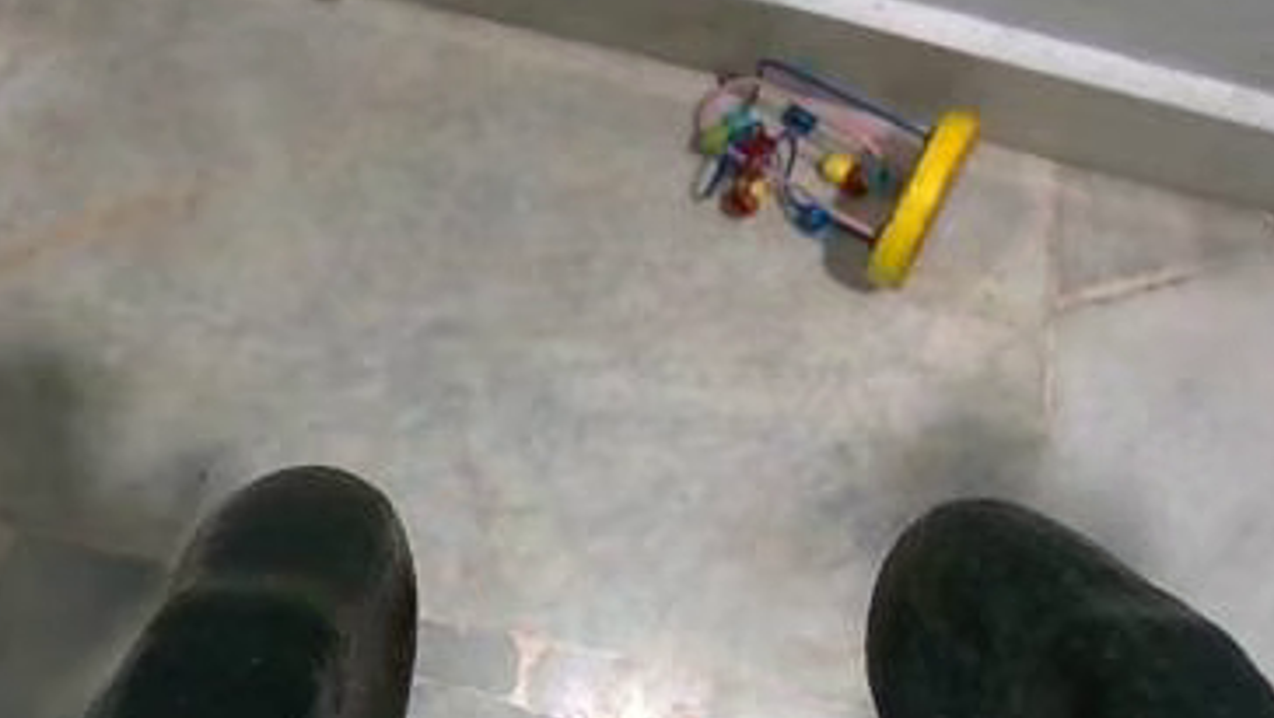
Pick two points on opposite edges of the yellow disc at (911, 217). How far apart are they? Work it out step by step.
True size ~ 8.3 cm
Opposite edges: (877, 285), (965, 114)
Size in the image = sqrt((965 - 877)**2 + (285 - 114)**2) = 192 px
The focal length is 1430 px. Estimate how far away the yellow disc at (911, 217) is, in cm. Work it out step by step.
Depth = focal length * true size / size in the image = 1430 * 8.3 / 192 = 61.8 cm
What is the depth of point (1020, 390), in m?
0.696
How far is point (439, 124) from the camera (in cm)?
68.9
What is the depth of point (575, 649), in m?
0.655
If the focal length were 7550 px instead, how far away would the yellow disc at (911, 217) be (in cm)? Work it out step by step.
Depth = focal length * true size / size in the image = 7550 * 8.3 / 192 = 326.4 cm
